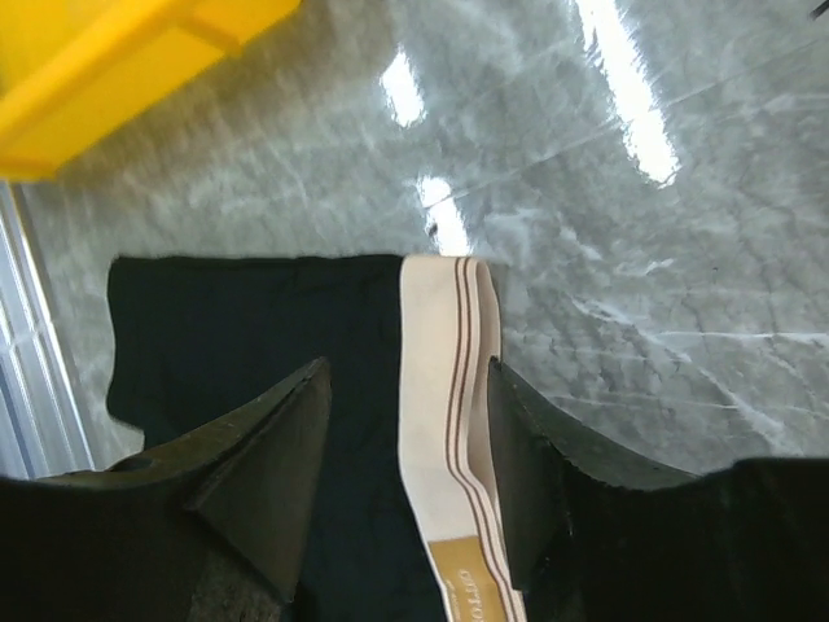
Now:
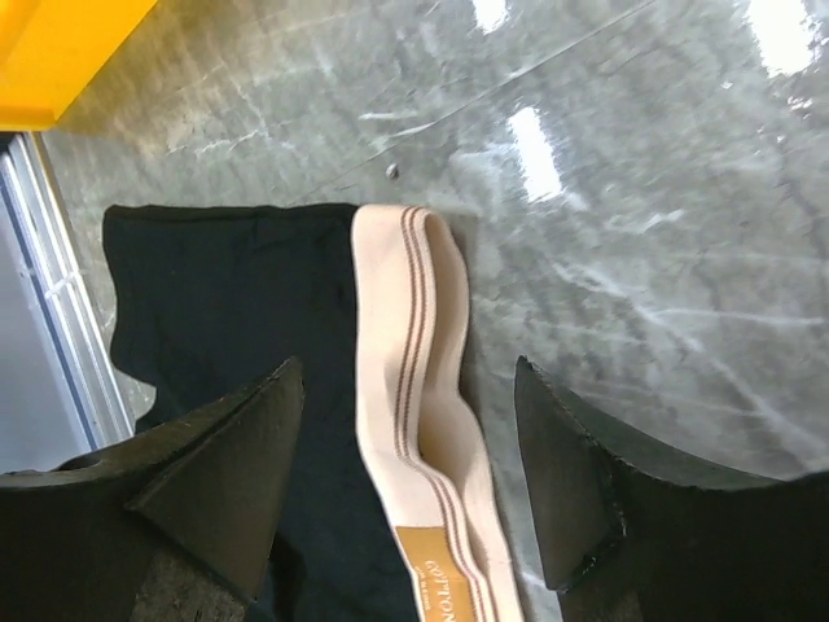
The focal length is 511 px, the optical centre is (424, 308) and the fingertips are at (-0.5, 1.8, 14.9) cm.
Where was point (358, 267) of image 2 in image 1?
[403, 308]
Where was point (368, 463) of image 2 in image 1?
[405, 482]
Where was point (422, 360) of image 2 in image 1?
[470, 385]
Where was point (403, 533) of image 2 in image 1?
[435, 547]
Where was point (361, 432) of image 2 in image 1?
[402, 452]
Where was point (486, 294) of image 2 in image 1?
[515, 327]
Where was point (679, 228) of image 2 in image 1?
[670, 272]
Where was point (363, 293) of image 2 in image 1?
[407, 330]
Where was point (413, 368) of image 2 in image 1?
[462, 392]
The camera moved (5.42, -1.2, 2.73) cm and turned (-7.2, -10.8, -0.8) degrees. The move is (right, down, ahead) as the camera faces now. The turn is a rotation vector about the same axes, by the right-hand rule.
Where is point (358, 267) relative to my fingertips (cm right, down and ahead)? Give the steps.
Match in image 1: (403, 308)
Lens distortion: small
Corrected for the turn = (403, 308) rotated by (7.2, 10.8, 0.8) degrees = (501, 243)
Parallax in x = 501 − 358 = 143 px
Pixels from centre = 501 − 424 = 77 px
Depth = (focal length × move right − pixels from centre × move ahead) ÷ parallax = (511 × 5.42 − 77 × 2.73) ÷ 143 = (2769.62 − 210.21) ÷ 143 = 2559.41 ÷ 143 = 17.9 cm
Right of the camera = (x − centre x) × depth ÷ focal length = (358 − 424) × 17.9 ÷ 511 = -2.3 cm
Down from the camera = (y − centre y) × depth ÷ focal length = (267 − 308) × 17.9 ÷ 511 = -1.4 cm
Offset = (right, down, depth) − fingertips = (-2.3, -1.4, 17.9) − (-0.5, 1.8, 14.9) = (-1.8, -3.2, 3.0) cm
Between the fingers? no
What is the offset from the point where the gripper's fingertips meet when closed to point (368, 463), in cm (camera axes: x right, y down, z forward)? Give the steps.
Match in image 1: (405, 482)
Lens distortion: small
Corrected for the turn = (405, 482) rotated by (7.2, 10.8, 0.8) degrees = (499, 415)
Parallax in x = 499 − 368 = 131 px
Pixels from centre = 499 − 424 = 75 px
Depth = (focal length × move right − pixels from centre × move ahead) ÷ parallax = (511 × 5.42 − 75 × 2.73) ÷ 131 = (2769.62 − 204.75) ÷ 131 = 2564.87 ÷ 131 = 19.6 cm
Right of the camera = (x − centre x) × depth ÷ focal length = (368 − 424) × 19.6 ÷ 511 = -2.1 cm
Down from the camera = (y − centre y) × depth ÷ focal length = (463 − 308) × 19.6 ÷ 511 = 5.9 cm
Offset = (right, down, depth) − fingertips = (-2.1, 5.9, 19.6) − (-0.5, 1.8, 14.9) = (-1.6, 4.1, 4.7) cm
Between the fingers? no
